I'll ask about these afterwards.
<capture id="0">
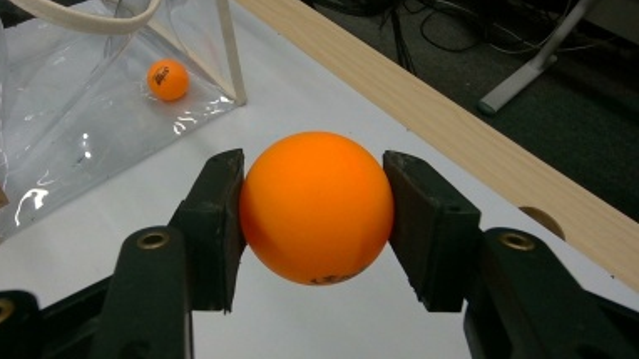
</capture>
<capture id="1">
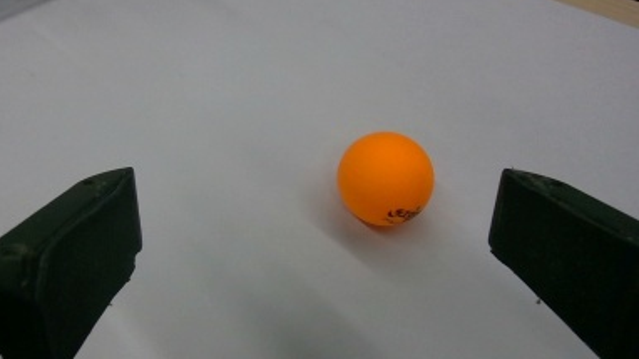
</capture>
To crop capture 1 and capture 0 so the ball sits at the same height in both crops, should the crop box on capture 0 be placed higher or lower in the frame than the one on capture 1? Higher
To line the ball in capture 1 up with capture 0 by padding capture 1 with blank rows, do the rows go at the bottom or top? Bottom
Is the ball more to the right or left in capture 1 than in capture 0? Right
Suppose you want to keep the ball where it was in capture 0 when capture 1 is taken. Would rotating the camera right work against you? No
